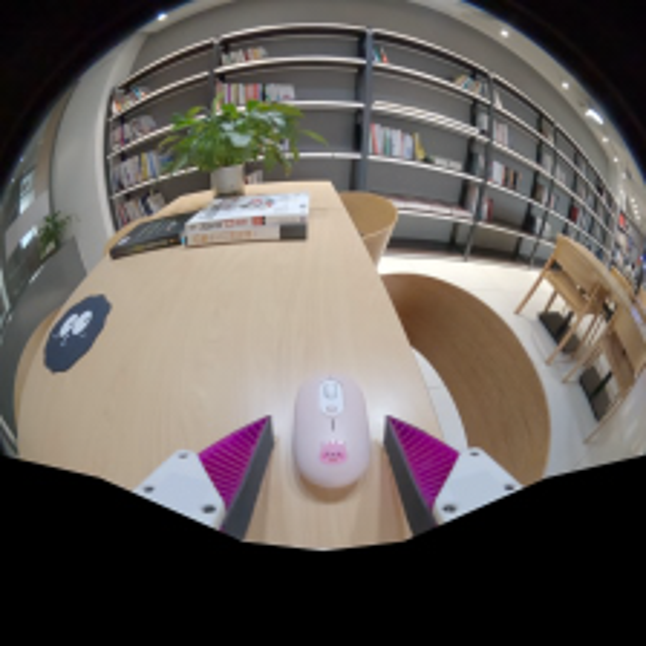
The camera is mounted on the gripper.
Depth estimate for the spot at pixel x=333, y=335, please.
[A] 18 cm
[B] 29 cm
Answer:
B
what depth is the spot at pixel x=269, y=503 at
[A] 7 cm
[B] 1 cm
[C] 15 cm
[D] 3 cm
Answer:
C
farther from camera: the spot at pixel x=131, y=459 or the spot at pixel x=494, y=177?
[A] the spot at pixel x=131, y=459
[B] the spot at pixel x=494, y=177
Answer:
B
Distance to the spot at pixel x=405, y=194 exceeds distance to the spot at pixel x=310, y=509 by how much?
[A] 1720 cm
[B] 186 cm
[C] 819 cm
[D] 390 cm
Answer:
B
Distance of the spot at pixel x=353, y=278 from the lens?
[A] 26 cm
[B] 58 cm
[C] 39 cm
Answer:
C
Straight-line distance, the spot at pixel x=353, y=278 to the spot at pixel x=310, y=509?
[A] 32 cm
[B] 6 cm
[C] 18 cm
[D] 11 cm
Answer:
A
